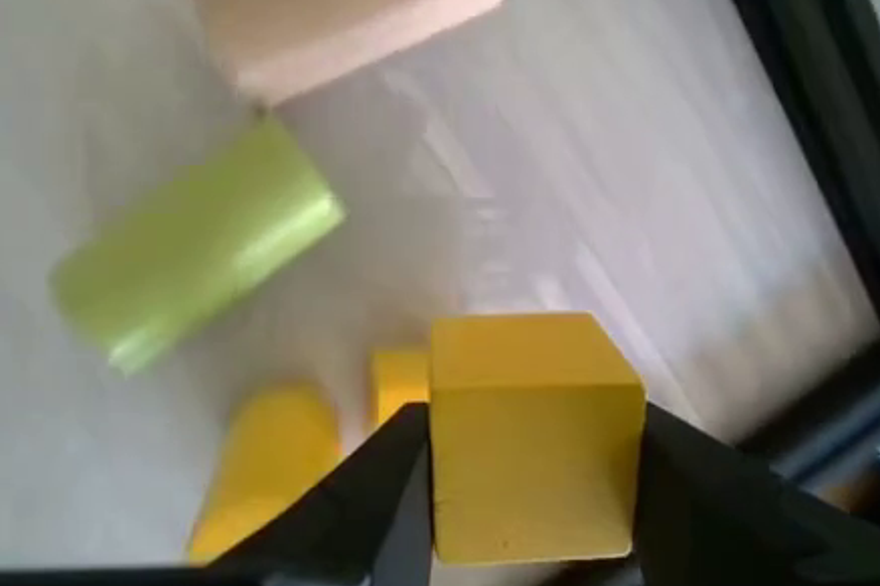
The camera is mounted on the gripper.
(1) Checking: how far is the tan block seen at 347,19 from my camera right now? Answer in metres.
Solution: Roughly 0.135 m.
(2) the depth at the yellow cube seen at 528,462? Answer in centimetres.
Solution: Roughly 9.5 cm.
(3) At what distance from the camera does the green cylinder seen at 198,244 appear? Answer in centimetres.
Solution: Roughly 14.1 cm.
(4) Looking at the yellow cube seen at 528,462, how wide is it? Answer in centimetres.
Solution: Roughly 2.9 cm.
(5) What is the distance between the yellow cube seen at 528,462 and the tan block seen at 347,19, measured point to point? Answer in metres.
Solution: Roughly 0.098 m.
